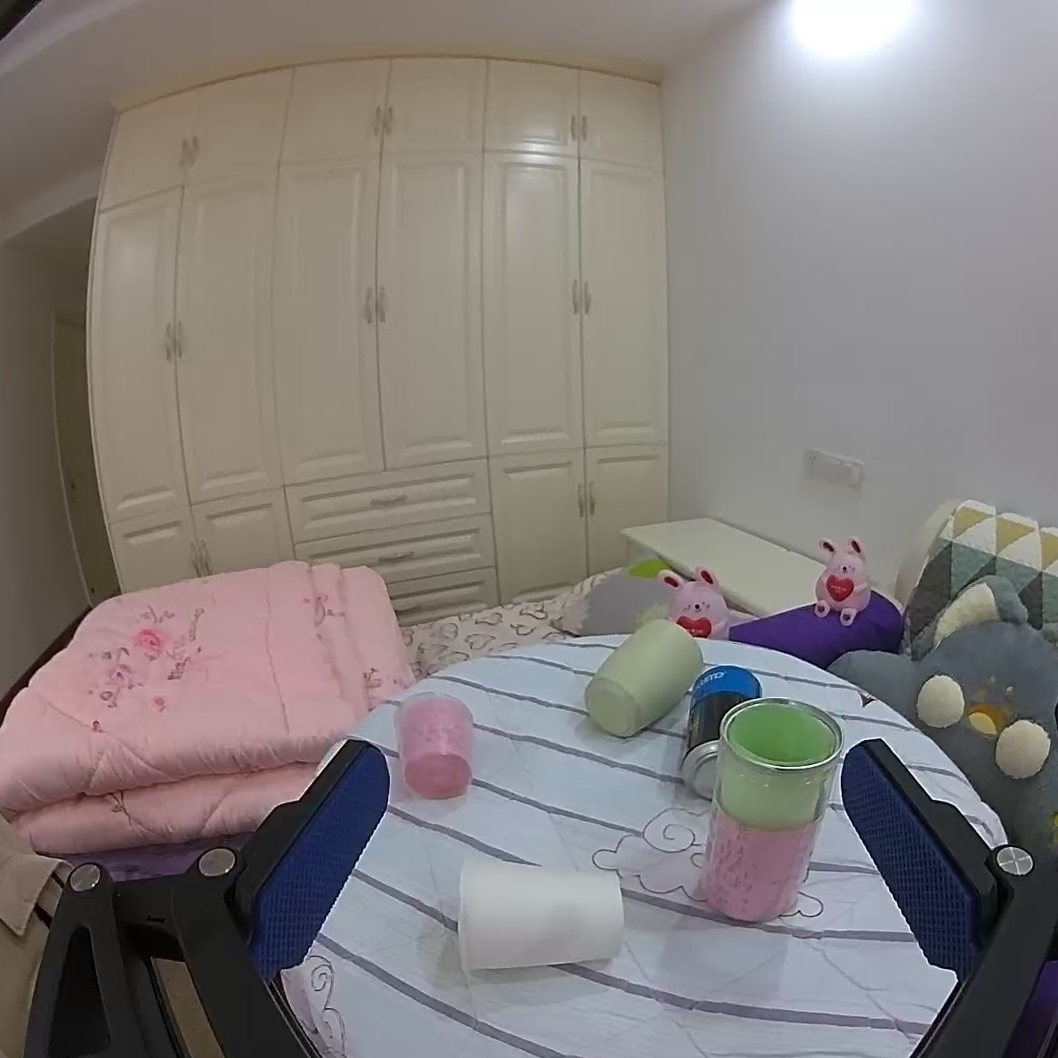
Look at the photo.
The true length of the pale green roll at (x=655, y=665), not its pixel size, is 0.122 m.
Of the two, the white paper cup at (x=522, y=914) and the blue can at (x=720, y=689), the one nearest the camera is the white paper cup.
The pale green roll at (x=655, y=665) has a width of 0.073 m.
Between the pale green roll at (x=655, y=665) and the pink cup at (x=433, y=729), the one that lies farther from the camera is the pale green roll.
